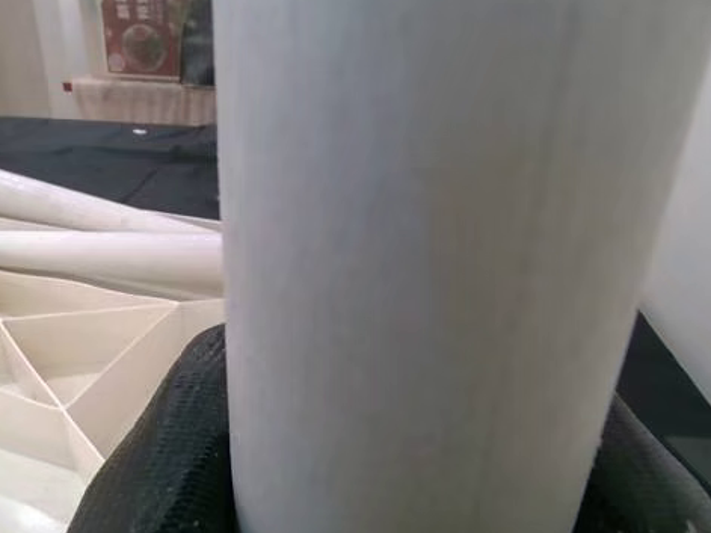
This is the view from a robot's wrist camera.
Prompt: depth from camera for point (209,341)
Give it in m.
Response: Looks like 0.08m.

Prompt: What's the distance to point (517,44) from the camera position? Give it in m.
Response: The camera is 0.05m from point (517,44).

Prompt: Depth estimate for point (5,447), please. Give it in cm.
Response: Around 22cm.

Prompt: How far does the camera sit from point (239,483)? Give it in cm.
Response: Somewhere near 6cm.

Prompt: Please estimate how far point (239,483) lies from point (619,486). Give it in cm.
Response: Around 4cm, point to point.

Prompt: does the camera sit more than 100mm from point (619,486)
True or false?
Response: false

